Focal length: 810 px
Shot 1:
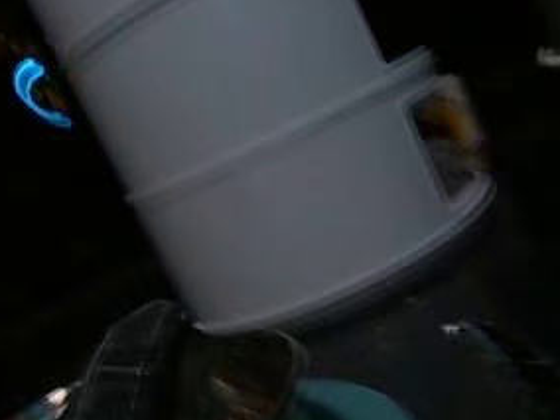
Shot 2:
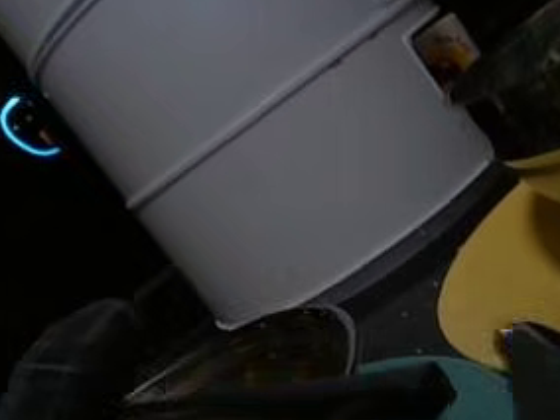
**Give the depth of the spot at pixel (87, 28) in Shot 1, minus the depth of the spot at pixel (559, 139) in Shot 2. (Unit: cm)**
31.0 cm.

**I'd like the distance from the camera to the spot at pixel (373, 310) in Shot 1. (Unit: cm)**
47.9 cm.

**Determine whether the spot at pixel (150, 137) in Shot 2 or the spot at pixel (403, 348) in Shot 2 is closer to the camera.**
The spot at pixel (403, 348) in Shot 2.

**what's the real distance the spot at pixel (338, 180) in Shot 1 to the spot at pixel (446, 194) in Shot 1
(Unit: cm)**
8.4 cm.

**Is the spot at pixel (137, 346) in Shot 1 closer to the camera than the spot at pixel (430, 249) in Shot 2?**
Yes.

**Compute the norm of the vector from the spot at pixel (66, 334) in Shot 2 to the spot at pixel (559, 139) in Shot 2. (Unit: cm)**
15.0 cm.

